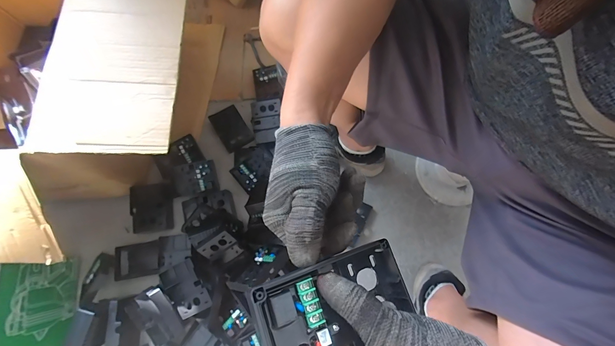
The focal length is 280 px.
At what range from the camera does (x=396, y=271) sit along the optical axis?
24.0 cm

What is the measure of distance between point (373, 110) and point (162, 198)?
0.617 meters

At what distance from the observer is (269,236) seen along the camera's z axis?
65.9cm

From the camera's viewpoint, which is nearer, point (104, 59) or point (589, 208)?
point (589, 208)

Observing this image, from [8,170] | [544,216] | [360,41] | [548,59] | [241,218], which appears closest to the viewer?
[548,59]

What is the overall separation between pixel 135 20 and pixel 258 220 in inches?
18.79

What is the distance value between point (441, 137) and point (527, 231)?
6.76 inches

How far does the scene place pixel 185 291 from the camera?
660mm

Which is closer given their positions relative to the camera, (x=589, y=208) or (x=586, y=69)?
(x=586, y=69)

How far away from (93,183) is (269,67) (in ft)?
1.793

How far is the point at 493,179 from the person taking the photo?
393 mm

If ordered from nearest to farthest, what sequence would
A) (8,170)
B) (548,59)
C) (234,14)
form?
(548,59)
(8,170)
(234,14)

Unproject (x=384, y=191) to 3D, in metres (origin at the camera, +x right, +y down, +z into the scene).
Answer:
(0.212, 0.052, 0.774)

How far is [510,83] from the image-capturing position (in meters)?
0.280

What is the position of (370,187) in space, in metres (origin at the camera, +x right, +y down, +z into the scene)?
(0.176, 0.040, 0.777)

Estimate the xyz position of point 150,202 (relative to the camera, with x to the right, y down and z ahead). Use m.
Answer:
(-0.423, 0.079, 0.758)

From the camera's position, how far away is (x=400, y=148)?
0.526 metres

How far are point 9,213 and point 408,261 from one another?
0.836 metres

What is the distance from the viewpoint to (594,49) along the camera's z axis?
0.630ft

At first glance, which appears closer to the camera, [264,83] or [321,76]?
[321,76]

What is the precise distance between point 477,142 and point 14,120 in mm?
1091

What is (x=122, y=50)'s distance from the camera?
1.666 feet

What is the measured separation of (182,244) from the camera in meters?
0.705
